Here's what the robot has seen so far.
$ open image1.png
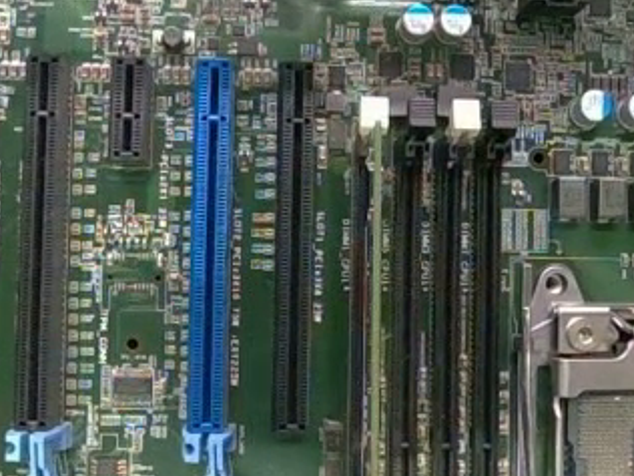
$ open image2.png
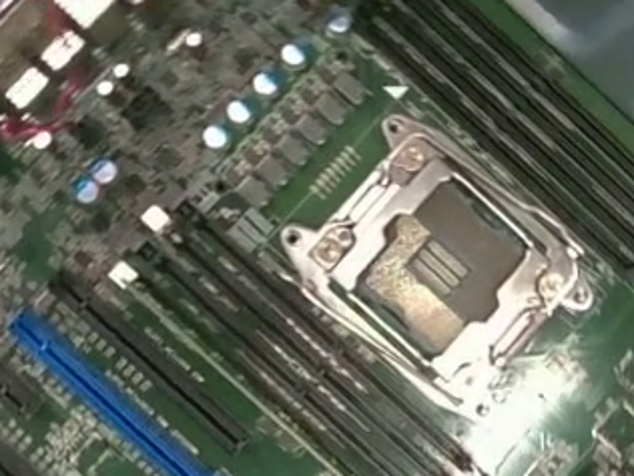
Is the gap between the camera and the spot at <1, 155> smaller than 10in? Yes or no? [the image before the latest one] Yes
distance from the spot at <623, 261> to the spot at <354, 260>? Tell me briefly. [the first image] I get 2.8in.
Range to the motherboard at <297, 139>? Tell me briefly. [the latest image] It's roughly 11.5in from the lens.
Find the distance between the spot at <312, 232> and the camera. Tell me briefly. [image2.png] Approximately 11.4in.
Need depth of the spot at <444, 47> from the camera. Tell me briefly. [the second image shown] About 11.7in from the camera.
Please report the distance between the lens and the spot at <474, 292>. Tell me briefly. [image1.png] I'd say 7.9in.
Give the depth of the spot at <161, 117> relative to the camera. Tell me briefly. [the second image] Somewhere near 11.5in.
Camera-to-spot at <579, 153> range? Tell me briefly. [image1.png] 8.1in or so.
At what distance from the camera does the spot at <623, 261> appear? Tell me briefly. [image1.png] Close to 8.0in.
